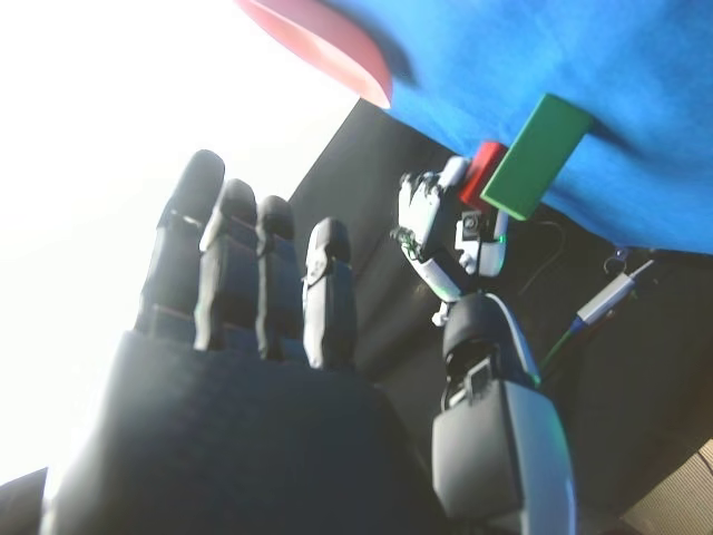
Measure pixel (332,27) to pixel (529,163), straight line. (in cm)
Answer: roughly 13.9 centimeters
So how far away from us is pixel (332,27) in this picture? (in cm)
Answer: roughly 21.8 centimeters
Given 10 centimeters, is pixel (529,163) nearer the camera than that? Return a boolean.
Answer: false
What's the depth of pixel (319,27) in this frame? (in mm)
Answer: roughly 214 millimeters
